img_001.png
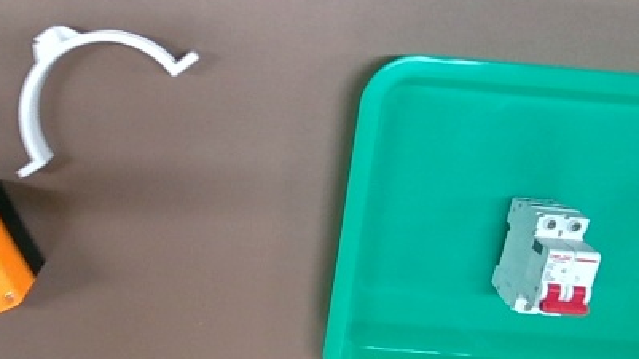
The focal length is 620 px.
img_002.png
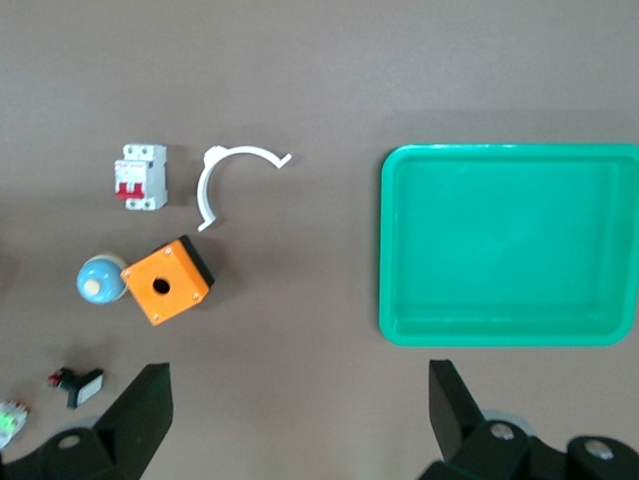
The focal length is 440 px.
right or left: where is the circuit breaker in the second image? Left.
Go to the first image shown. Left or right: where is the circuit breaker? Right.
